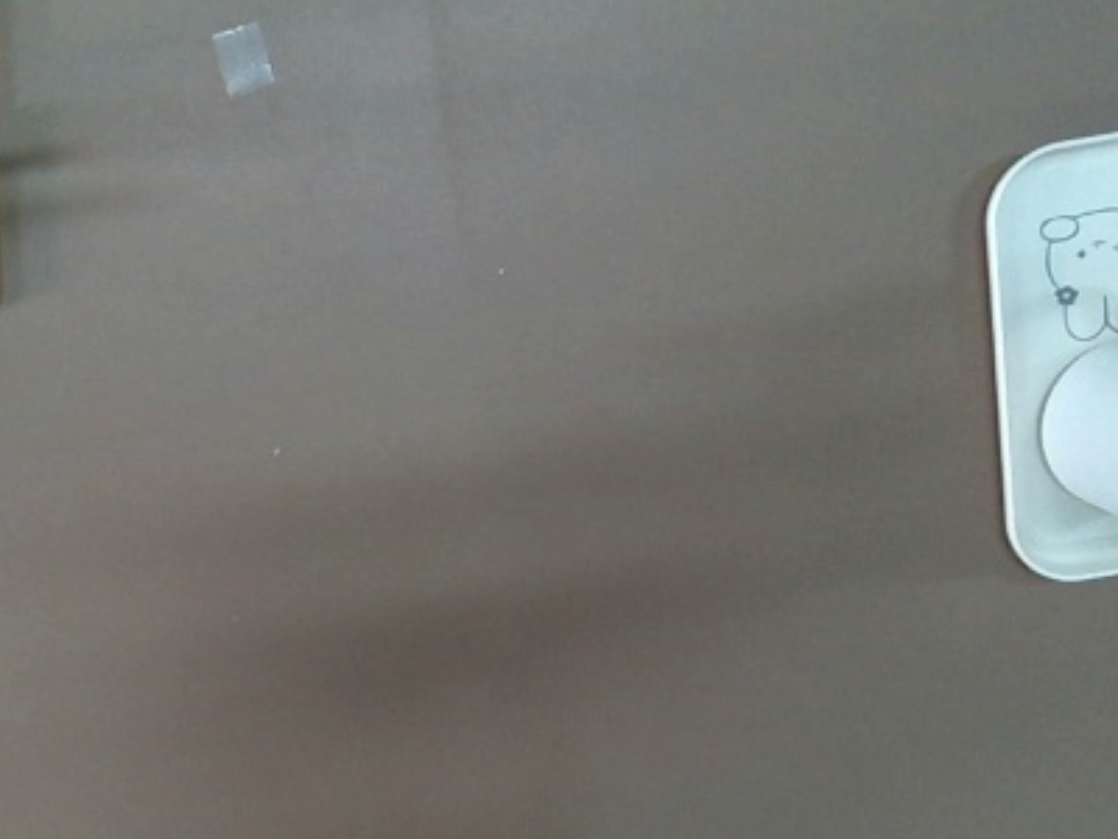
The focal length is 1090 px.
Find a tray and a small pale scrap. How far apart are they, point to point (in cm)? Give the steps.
Tray: pixel (1091, 216), depth: about 52.2 cm
Small pale scrap: pixel (244, 62), depth: about 52.3 cm
Offset across the image: about 41.8 cm
Depth offset = 52.3 - 52.2 = 0.1 cm
Straight-line distance = sqrt(offset across the image^2 + depth offset^2) = sqrt(41.8^2 + 0.1^2) = 41.8 cm
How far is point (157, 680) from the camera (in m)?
0.59
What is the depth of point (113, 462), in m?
0.56
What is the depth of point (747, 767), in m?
0.59
